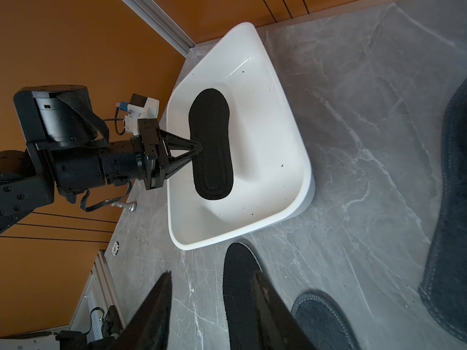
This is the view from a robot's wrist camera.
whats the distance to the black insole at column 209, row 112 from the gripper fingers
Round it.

0.35 m

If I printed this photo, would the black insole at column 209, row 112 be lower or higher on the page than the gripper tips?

higher

